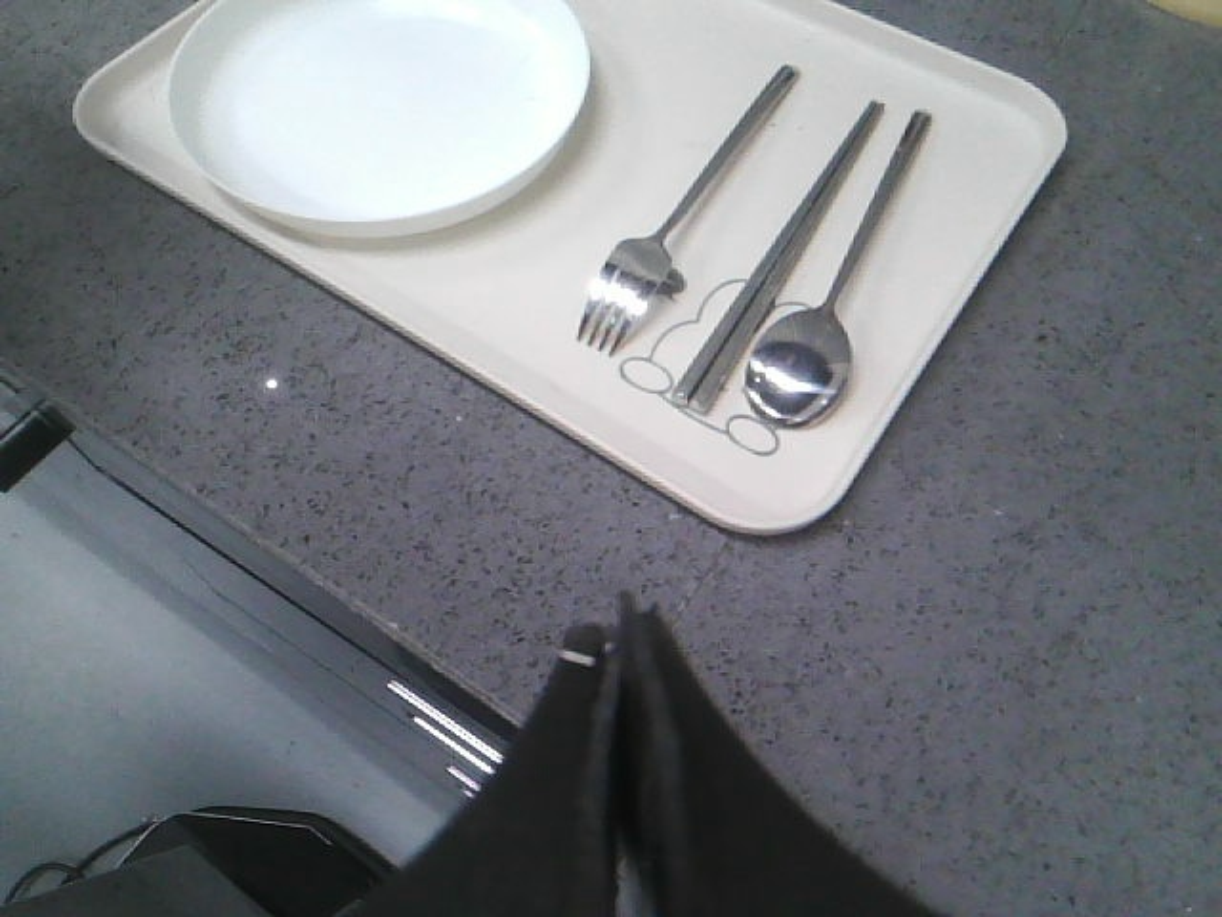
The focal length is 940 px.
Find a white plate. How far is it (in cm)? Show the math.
Position in the image: (367, 119)
Edges: (172, 118), (573, 118)
Size in pixels = 573 - 172 = 401 px
Real size ~ 17.2 cm
Depth = focal length * real size / size in pixels = 940 * 17.2 / 401 = 40.3 cm
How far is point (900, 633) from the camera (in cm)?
30.9
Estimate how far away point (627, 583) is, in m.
0.317
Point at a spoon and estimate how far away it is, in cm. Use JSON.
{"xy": [799, 363], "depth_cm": 35.1}
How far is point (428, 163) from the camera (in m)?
0.410
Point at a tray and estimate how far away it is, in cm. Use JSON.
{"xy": [485, 291], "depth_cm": 37.8}
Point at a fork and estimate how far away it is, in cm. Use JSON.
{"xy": [638, 272], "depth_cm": 36.9}
